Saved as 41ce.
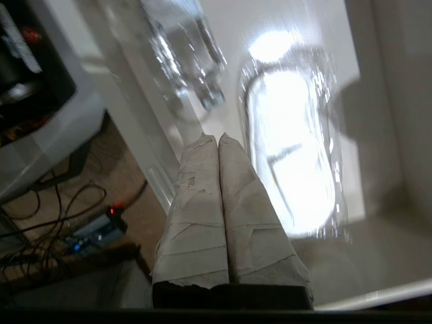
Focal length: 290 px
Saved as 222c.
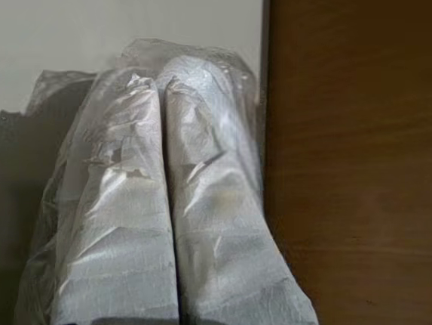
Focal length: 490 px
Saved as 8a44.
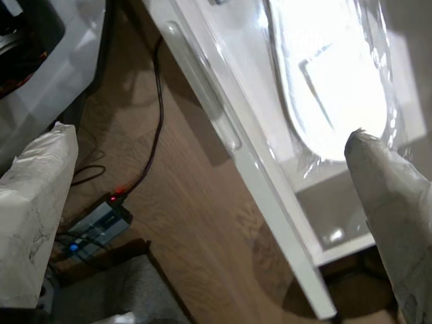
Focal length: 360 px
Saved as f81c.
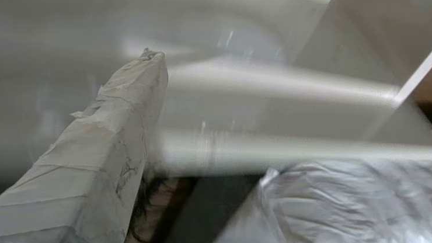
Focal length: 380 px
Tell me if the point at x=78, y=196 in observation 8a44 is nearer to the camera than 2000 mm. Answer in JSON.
{"result": true}
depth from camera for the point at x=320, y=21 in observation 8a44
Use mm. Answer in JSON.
{"result_mm": 463}
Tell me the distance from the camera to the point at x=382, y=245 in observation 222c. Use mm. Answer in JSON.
{"result_mm": 253}
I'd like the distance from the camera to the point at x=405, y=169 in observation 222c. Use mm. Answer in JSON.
{"result_mm": 254}
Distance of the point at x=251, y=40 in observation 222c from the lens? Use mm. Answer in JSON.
{"result_mm": 318}
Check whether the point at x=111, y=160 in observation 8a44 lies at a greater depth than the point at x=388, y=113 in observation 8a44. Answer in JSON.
{"result": true}
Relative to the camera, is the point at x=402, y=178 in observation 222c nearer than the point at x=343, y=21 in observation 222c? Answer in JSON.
{"result": true}
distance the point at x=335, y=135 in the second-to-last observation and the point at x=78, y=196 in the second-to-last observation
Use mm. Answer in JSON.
{"result_mm": 762}
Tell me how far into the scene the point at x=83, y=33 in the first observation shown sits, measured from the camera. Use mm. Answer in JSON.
{"result_mm": 213}
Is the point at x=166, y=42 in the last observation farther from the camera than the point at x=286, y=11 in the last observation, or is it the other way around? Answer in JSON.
{"result": "point at x=286, y=11 in the last observation"}
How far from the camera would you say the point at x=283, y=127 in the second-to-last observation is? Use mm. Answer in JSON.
{"result_mm": 512}
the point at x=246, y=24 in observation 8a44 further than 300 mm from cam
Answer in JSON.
{"result": true}
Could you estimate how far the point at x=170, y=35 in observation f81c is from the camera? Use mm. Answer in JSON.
{"result_mm": 283}
